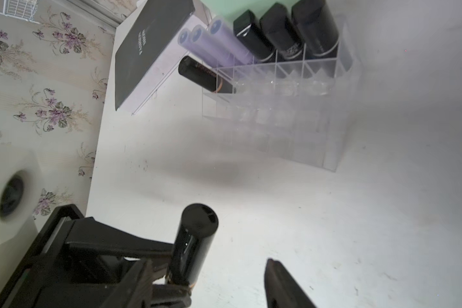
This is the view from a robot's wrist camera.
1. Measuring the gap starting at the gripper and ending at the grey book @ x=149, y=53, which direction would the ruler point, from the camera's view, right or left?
Left
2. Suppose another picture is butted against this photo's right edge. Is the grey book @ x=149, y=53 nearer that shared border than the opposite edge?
No
